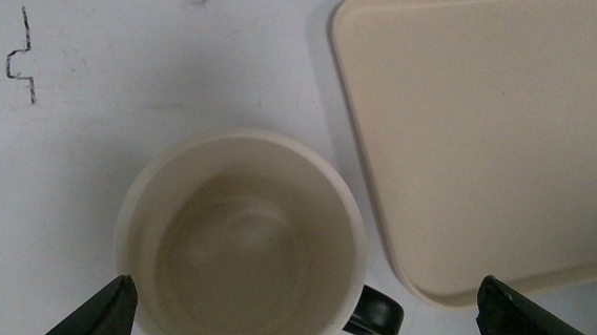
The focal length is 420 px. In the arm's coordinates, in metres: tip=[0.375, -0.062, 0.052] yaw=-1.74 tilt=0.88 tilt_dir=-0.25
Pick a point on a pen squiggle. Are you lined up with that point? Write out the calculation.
Pen squiggle: at (7, 66)
Where the gripper would land if it went straight down: (246, 315)
Offset right in the image ~ -0.152 m
Offset up in the image ~ 0.143 m
Image right, in the arm's axes = (cos(yaw), sin(yaw)) = (cos(-1.74), sin(-1.74)) = (-0.168, -0.986)
Image up, in the arm's axes = (-sin(yaw), cos(yaw)) = (0.986, -0.168)
Move = offset right * image right + offset up * image up = -0.152 * (-0.168, -0.986) + 0.143 * (0.986, -0.168) = (0.167, 0.126) m
Goal = tip + move = (0.375, -0.062) + (0.167, 0.126) = (0.542, 0.064) m
Length of the move = sqrt(0.167**2 + 0.126**2) = 0.209 m
Lined up (within 0.02 m)? 0.209 >= 0.02, so no
